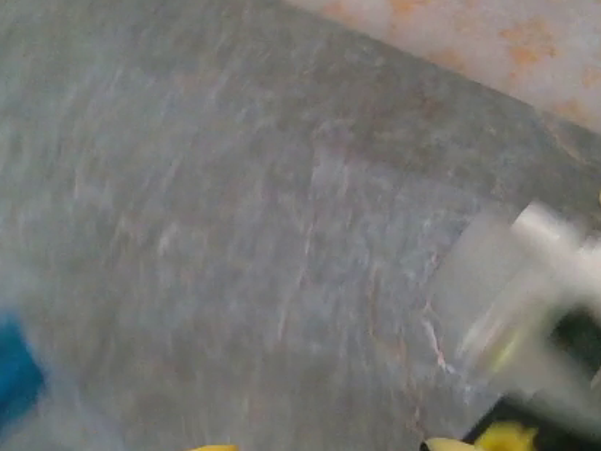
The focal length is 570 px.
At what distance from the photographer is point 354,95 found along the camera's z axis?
531 mm

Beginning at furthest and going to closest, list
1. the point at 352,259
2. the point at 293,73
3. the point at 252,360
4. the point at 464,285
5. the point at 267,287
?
1. the point at 293,73
2. the point at 352,259
3. the point at 267,287
4. the point at 252,360
5. the point at 464,285

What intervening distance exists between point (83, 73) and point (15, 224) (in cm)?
17.8

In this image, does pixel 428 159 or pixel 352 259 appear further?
pixel 428 159

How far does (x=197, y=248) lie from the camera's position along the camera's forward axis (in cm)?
37.4

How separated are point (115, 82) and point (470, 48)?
1.202 ft

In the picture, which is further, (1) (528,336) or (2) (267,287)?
(2) (267,287)

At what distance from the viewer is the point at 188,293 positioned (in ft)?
1.141

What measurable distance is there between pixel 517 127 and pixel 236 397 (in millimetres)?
379

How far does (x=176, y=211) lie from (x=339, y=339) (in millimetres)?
144

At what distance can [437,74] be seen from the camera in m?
0.580

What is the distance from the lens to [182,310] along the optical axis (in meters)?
0.338

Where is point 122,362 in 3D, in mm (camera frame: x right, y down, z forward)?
(-96, 75, 309)

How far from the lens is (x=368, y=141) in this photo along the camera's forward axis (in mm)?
483

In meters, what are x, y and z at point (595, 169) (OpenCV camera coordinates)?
(0.264, -0.050, 0.506)

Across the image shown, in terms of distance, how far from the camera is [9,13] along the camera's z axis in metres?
0.540

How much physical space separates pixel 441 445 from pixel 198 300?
274mm

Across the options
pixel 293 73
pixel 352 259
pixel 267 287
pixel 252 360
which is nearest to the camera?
pixel 252 360

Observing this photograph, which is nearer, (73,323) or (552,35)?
(73,323)

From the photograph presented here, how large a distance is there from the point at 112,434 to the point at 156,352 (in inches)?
1.99

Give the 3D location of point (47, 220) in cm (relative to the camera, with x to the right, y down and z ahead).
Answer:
(-16.3, -0.3, 37.2)

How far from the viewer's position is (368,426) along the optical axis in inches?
11.93

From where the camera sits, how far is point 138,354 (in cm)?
31.4
